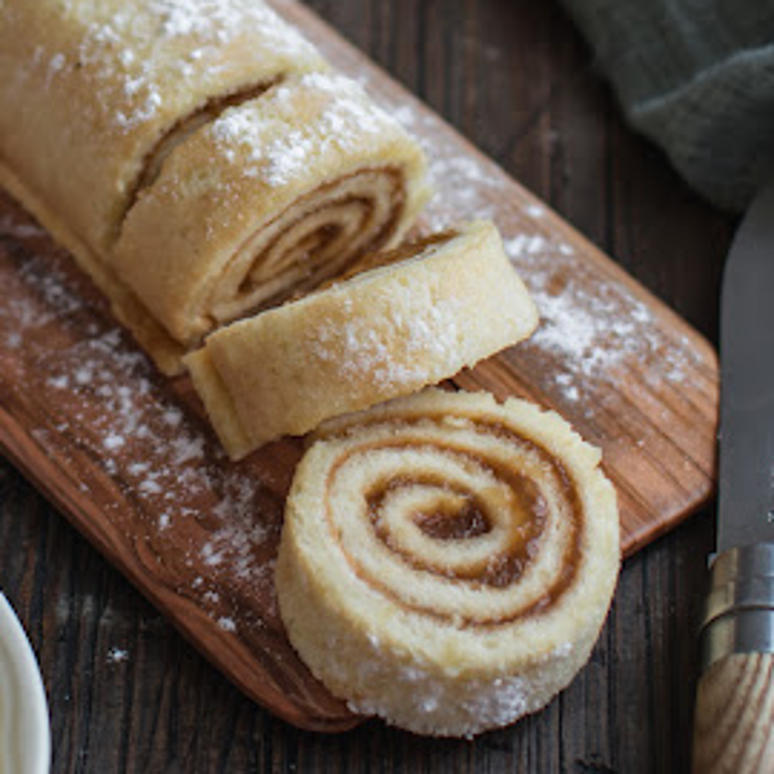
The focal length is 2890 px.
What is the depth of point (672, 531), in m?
0.58
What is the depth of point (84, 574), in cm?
57.8
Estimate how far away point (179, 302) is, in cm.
59.0
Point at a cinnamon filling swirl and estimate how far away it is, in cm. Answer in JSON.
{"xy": [448, 560], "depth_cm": 54.6}
